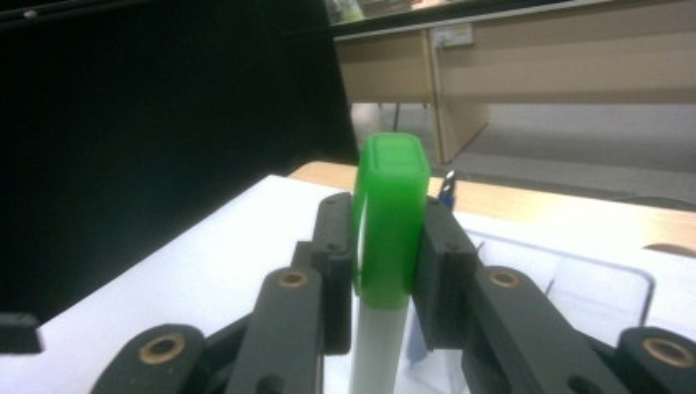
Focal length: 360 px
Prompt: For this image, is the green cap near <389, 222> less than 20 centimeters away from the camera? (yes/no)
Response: Yes

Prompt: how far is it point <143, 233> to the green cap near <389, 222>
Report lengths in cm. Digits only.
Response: 115

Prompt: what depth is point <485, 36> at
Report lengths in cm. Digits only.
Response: 148

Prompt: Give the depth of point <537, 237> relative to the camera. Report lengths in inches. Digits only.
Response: 14

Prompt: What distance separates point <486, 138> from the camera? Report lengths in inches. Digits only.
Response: 81

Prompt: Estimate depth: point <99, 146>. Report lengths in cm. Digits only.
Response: 94

